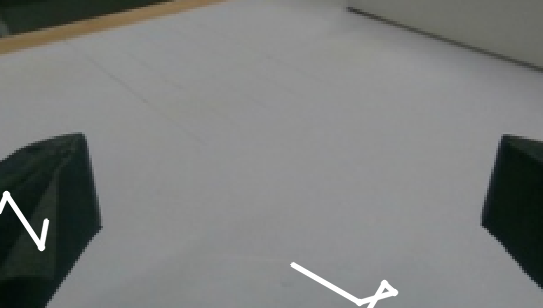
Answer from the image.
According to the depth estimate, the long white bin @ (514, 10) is 13.1 in from the camera.
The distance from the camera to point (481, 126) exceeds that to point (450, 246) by 3.5 in.
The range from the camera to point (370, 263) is 7.0 in.
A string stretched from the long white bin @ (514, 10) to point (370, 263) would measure 11.0 in.
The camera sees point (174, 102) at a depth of 11.3 in.
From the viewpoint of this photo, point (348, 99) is 11.7 in away.
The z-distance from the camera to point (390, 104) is 11.5 in.
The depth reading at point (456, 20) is 14.7 in.
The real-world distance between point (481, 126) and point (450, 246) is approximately 4.9 in.
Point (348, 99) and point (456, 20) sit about 6.3 in from each other.
